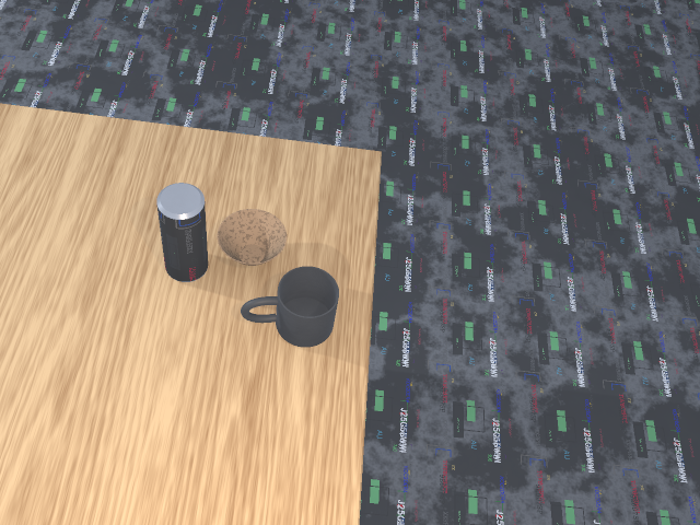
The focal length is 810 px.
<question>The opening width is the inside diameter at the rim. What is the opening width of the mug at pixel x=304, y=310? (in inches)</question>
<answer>Around 2.7 inches</answer>
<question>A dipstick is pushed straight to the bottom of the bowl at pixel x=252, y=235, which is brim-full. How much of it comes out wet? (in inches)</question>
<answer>Around 1.6 inches</answer>
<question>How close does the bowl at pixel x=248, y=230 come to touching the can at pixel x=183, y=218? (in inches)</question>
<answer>Around 0.5 inches</answer>
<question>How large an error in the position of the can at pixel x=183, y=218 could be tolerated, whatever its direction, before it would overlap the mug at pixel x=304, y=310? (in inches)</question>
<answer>Around 3.3 inches</answer>
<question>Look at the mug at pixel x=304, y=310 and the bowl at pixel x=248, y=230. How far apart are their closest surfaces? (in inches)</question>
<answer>Around 1.5 inches</answer>
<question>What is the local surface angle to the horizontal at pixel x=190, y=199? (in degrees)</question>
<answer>Around 0°</answer>
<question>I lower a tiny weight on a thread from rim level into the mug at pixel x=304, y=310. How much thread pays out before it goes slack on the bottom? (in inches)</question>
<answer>Around 2.6 inches</answer>
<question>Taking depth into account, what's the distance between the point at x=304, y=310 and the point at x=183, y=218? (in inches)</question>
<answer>Around 7.7 inches</answer>
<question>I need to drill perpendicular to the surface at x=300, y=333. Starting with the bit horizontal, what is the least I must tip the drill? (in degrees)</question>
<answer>Around 0°</answer>
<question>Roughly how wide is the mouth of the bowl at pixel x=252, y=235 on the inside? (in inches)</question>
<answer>Around 3.3 inches</answer>
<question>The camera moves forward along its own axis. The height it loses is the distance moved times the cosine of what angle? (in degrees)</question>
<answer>Around 36°</answer>
